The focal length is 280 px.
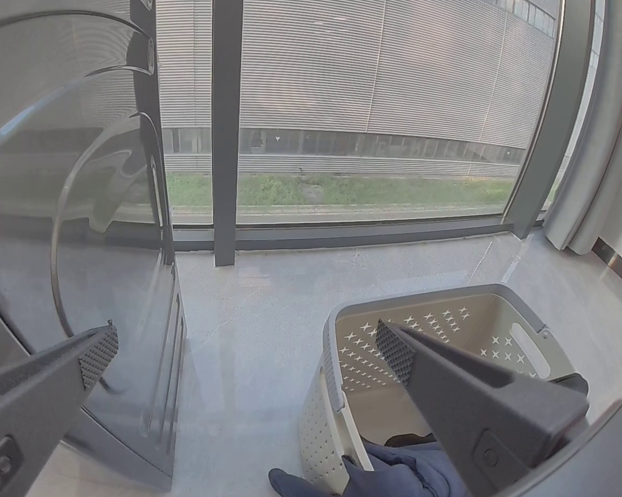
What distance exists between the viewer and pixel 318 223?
1074 mm

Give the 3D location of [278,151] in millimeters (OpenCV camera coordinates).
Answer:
(-97, -307, 841)

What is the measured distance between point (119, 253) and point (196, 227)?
75.3cm

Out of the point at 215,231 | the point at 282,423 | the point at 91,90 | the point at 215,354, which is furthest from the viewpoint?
the point at 215,231

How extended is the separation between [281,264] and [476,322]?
1.977 feet

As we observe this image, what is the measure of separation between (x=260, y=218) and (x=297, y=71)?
0.520m

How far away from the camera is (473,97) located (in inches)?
36.30

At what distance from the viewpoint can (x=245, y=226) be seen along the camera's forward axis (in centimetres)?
98.6

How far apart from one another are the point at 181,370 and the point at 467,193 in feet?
4.300

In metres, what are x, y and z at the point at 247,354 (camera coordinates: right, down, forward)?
(-0.146, 0.266, 0.668)

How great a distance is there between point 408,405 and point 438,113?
36.25 inches

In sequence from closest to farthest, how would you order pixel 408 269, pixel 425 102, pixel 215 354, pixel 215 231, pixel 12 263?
1. pixel 12 263
2. pixel 215 354
3. pixel 215 231
4. pixel 425 102
5. pixel 408 269

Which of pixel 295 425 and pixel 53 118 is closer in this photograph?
pixel 53 118

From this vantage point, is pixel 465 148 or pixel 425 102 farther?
pixel 465 148

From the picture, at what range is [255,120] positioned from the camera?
29.60 inches

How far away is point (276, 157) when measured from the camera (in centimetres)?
85.3

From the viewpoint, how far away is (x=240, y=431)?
20.67 inches

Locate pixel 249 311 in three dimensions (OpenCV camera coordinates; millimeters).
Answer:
(-165, 180, 769)

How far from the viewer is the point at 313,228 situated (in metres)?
1.054

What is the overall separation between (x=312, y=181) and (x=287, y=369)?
0.601 meters

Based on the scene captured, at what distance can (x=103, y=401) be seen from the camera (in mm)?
170

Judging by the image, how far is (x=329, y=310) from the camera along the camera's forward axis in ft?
2.719

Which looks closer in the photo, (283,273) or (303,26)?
(303,26)
